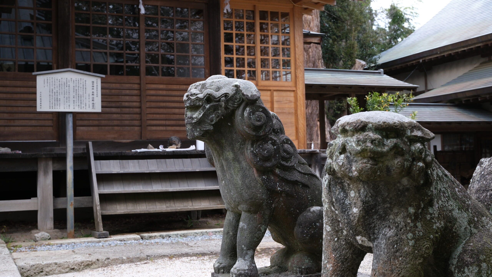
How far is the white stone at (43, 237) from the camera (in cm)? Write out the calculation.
Endpoints: (33, 238), (50, 236)
True size ≈ 24.7 cm
Size in the image = √((50 - 33)² + (238 - 236)²) = 17 px
Focal length ≈ 440 px
Depth = focal length · true size / size in the image = 440 · 24.7 / 17 = 639.3 cm
